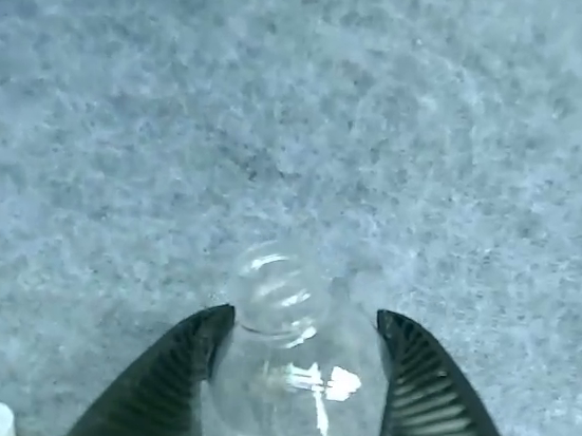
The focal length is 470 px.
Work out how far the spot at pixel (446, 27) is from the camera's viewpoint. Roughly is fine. about 120 millimetres
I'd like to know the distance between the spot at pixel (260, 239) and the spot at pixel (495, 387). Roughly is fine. about 87 millimetres
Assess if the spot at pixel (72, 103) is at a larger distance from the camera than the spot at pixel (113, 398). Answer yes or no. yes
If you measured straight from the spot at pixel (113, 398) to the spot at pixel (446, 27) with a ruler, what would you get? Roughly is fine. about 112 millimetres
